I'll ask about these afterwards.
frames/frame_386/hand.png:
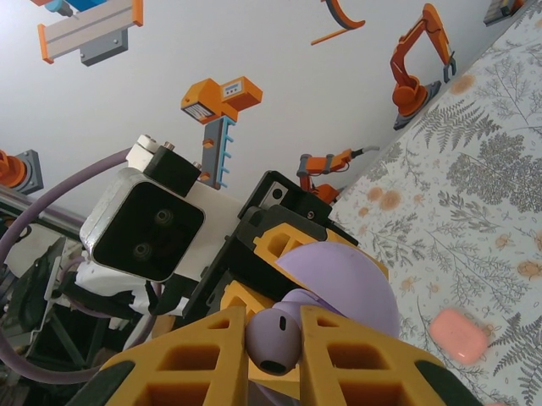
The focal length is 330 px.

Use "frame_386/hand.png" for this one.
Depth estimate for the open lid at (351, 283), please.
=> 9.3 cm
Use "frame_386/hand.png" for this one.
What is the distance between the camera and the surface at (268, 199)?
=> 19.2 cm
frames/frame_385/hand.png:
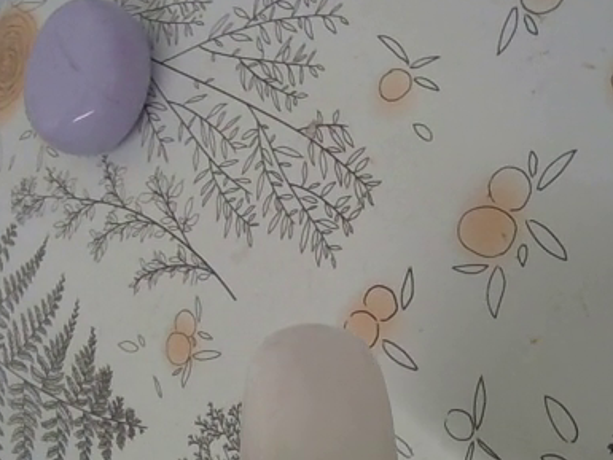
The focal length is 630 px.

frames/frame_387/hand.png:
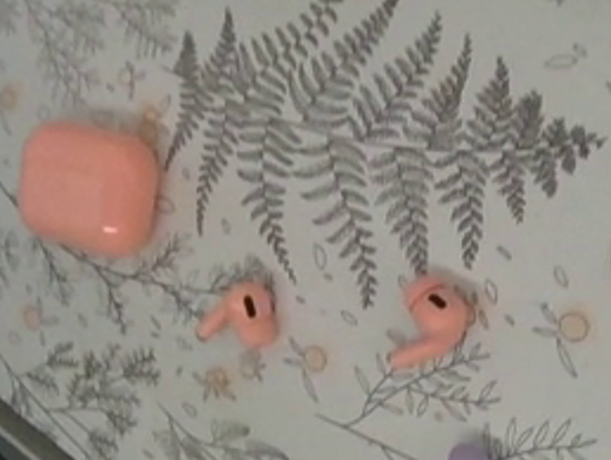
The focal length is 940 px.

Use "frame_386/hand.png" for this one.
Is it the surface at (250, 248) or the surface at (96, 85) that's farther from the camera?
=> The surface at (96, 85)
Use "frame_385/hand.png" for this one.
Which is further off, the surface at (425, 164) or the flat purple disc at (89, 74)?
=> The flat purple disc at (89, 74)
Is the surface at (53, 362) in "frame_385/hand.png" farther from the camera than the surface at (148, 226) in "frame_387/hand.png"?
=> No
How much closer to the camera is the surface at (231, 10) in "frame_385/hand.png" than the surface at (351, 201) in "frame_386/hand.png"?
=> 46.1 cm
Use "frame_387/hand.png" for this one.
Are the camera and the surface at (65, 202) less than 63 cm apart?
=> Yes
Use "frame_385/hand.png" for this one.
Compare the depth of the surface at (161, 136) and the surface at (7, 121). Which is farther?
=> The surface at (7, 121)
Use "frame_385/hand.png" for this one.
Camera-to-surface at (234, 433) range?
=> 16.4 cm
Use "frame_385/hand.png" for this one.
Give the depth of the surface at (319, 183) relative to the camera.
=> 16.1 cm
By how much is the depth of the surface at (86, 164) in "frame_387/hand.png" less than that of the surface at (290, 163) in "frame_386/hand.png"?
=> 36.3 cm
